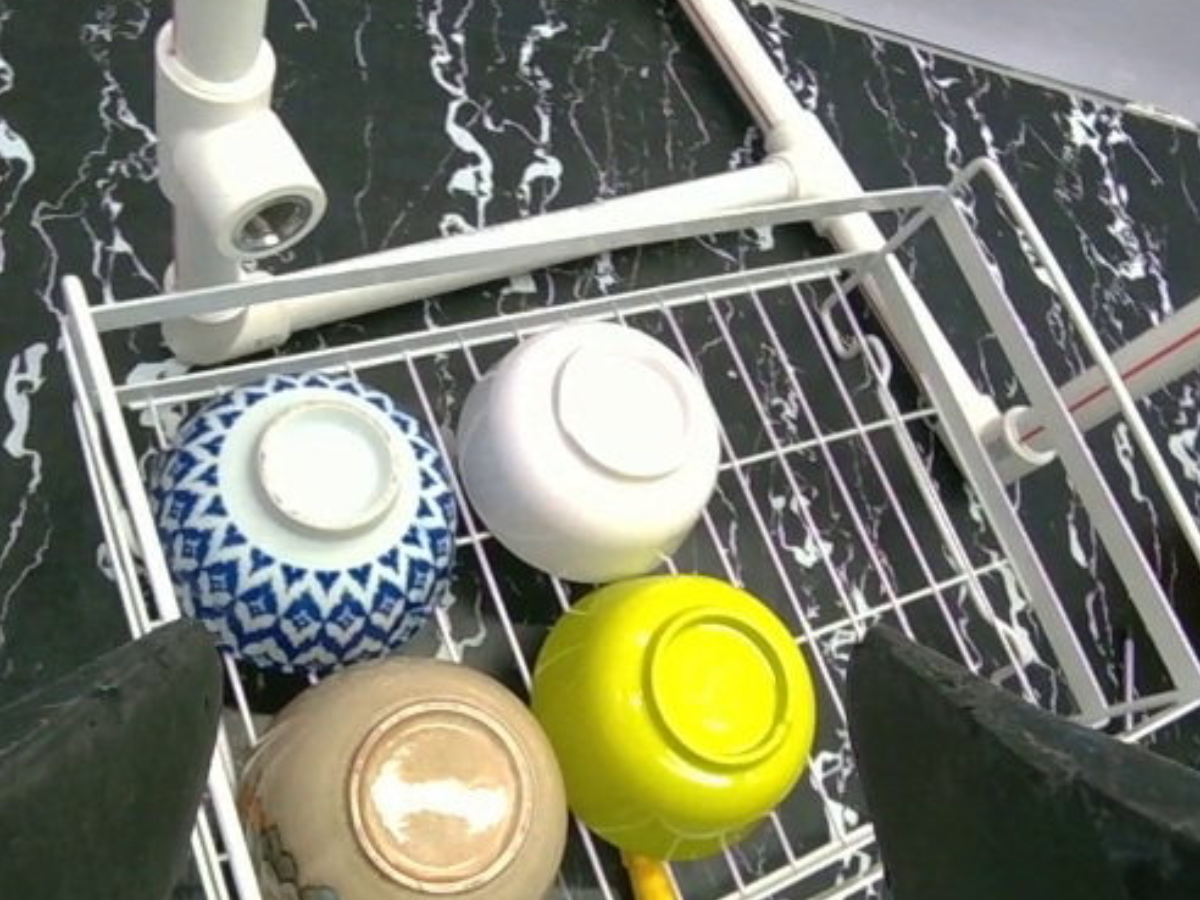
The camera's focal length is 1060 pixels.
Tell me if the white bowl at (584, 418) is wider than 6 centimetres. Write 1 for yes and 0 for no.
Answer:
1
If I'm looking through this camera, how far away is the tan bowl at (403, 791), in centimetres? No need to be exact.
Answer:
32 centimetres
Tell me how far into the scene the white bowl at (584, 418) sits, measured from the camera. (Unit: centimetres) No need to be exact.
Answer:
40 centimetres
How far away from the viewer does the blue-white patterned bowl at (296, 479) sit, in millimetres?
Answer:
348 millimetres
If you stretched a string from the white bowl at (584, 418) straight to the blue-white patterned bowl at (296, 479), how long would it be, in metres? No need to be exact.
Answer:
0.11 metres
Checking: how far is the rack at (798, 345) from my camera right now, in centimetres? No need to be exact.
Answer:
58 centimetres
